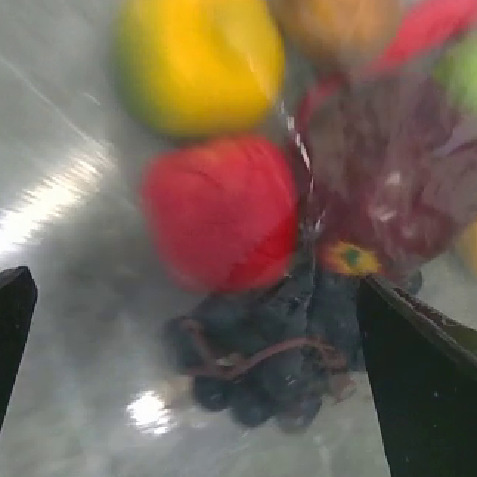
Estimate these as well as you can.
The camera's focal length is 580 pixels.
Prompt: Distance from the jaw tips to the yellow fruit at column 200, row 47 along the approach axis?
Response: ~10.8 cm

